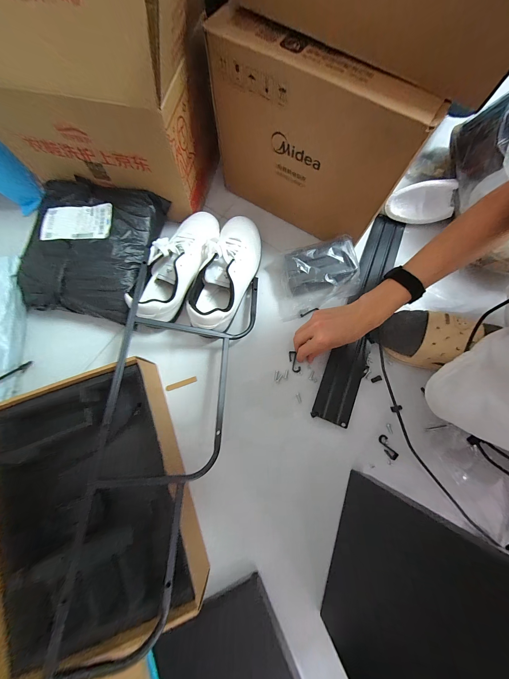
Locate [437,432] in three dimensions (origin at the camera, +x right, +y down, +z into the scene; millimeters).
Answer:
(341, 173, 437)

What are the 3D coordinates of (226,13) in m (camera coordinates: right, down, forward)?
(-0.039, -0.448, 0.324)

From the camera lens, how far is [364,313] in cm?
38.1

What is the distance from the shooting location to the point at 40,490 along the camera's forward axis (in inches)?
14.22

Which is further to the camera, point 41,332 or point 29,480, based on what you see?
point 41,332

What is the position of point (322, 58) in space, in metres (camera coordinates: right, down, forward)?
(0.090, -0.371, 0.311)

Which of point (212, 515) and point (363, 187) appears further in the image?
point (212, 515)

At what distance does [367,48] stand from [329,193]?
17.3 cm

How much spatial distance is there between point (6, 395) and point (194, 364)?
33.6 cm

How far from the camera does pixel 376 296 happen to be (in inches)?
15.26

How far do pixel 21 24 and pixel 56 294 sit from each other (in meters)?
0.357

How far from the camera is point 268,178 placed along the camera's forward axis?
0.480 metres

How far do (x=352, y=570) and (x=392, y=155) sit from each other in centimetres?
62.2

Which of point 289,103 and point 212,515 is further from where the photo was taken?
point 212,515

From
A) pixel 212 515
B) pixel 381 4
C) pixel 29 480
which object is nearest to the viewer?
pixel 381 4

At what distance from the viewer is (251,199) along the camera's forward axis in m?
0.556

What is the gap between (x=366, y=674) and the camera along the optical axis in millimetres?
282

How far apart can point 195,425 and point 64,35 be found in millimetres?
585

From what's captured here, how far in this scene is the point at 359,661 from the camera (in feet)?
0.957

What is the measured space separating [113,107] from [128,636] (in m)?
0.723

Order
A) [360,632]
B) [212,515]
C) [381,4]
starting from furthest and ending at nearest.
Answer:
[212,515]
[360,632]
[381,4]

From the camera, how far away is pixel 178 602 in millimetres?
312

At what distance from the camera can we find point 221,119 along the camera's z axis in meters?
0.443
